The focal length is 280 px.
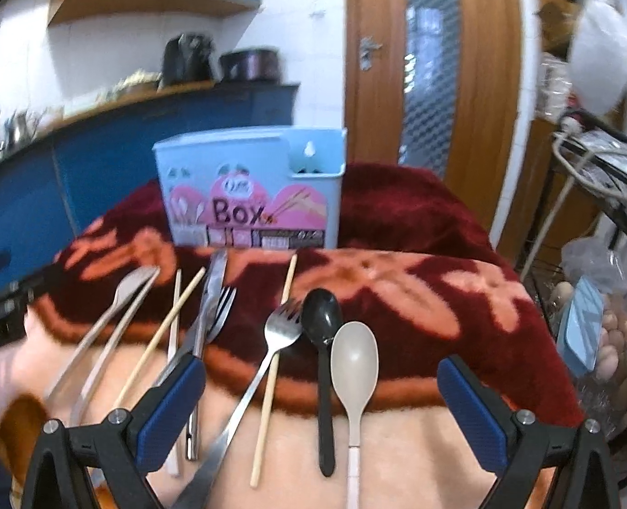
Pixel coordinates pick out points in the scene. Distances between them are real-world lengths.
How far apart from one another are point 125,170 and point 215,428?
31.05 inches

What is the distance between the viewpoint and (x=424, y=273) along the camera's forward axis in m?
0.23

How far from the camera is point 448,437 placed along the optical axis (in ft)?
0.37

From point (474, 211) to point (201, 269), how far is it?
1444 mm

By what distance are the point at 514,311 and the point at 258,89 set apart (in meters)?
1.27

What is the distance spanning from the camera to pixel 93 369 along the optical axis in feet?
0.47

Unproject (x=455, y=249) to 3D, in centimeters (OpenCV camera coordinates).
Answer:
(15.2, -0.7, 27.6)

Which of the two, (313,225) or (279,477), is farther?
(313,225)

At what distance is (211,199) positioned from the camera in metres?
0.25

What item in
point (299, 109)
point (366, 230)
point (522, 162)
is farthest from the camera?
point (299, 109)

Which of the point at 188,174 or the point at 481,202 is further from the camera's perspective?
the point at 481,202

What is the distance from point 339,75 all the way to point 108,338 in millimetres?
1485

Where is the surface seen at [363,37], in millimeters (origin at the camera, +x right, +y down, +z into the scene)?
(237, -1085, 1067)

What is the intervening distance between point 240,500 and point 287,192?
229mm

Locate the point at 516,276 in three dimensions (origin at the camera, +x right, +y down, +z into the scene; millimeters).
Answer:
(201, 18, 225)

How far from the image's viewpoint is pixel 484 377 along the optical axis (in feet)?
0.46

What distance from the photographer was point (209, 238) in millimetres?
280

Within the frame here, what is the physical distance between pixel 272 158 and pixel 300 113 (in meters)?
1.39

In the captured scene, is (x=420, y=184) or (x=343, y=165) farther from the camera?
(x=420, y=184)

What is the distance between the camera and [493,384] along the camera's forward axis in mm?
135

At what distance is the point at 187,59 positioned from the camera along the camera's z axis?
867mm

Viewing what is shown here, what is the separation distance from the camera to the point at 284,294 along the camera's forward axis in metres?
0.21

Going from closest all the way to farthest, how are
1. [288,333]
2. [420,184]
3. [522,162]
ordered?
[288,333] → [420,184] → [522,162]
